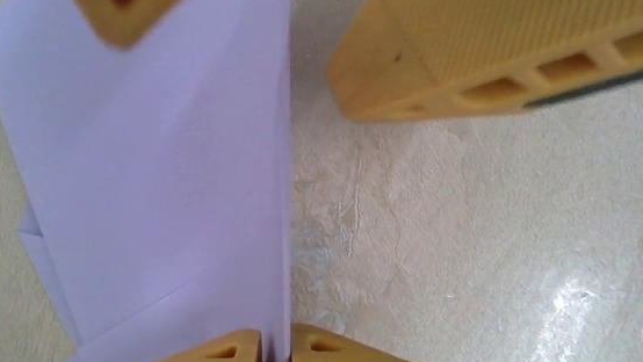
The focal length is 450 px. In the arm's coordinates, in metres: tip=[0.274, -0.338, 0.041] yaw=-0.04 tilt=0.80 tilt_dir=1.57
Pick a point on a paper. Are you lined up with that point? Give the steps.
Paper: at (168, 160)
Spot straight below the gripper: (274, 343)
Gap right in the picture ≈ -0.030 m
Gap up in the picture ≈ 0.050 m
Picture right, in the arm's axes = (cos(yaw), sin(yaw)) = (cos(-0.04), sin(-0.04)) = (0.999, -0.040)
Picture up, in the arm's axes = (-sin(yaw), cos(yaw)) = (0.040, 0.999)
Move = gap right × picture right + gap up × picture up = -0.030 × (0.999, -0.040) + 0.050 × (0.040, 0.999) = (-0.028, 0.051) m
Target = tip + move = (0.274, -0.338) + (-0.028, 0.051) = (0.246, -0.287) m
Length of the move = √((-0.028)² + 0.051²) = 0.058 m
Lined up (within 0.02 m)? 0.058 ≥ 0.02, so no
